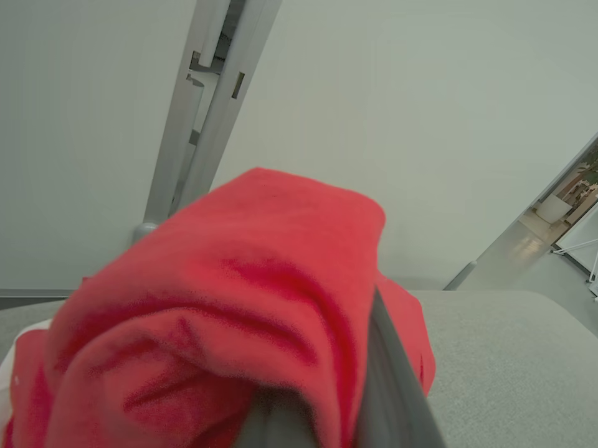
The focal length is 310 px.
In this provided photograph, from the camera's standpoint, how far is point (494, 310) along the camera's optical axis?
1.638ft

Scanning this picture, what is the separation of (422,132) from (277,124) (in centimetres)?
28.5

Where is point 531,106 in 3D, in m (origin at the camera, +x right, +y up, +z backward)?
(0.508, 0.259, -0.612)

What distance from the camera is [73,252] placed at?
0.481m

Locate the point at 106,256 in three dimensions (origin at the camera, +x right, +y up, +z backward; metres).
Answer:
(-0.303, -0.052, -0.505)

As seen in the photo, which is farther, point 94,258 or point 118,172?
point 94,258

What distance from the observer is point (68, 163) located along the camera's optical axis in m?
0.399

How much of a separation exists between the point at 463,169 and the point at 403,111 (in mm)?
263

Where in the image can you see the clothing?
[227, 279]

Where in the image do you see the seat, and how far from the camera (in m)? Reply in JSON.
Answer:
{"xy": [521, 361], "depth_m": 0.400}

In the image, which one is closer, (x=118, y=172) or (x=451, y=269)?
(x=118, y=172)

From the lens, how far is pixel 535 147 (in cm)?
71.5

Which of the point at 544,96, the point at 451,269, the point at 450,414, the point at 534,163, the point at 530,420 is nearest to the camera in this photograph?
the point at 450,414

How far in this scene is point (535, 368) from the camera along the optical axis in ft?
1.303

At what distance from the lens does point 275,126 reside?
1.499 feet

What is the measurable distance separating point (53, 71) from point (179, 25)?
0.142 metres

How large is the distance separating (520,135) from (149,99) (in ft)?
2.475

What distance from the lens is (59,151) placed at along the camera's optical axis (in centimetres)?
38.7

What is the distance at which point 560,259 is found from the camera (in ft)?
9.838
